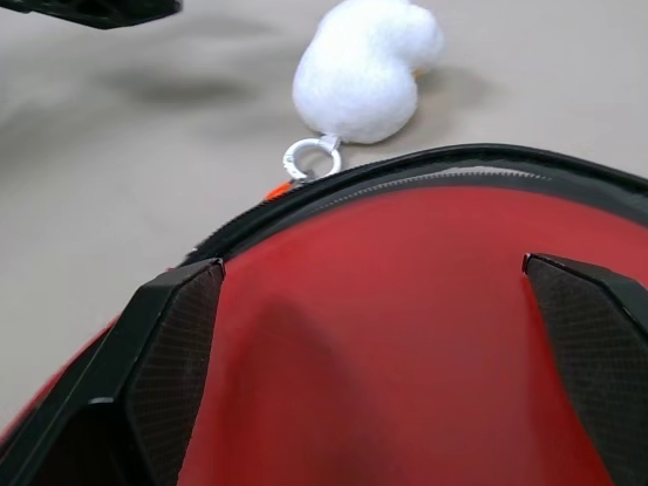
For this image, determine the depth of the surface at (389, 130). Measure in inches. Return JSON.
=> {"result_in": 7.2}
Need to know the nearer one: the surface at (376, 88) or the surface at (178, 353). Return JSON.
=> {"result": "surface at (178, 353)"}
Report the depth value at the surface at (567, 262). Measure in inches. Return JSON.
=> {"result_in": 3.4}
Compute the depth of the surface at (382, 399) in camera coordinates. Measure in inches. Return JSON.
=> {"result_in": 3.0}
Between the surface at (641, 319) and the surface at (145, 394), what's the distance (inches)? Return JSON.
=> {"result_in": 2.8}
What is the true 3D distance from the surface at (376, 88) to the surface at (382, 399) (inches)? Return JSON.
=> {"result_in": 5.1}
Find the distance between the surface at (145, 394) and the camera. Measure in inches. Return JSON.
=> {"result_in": 2.5}
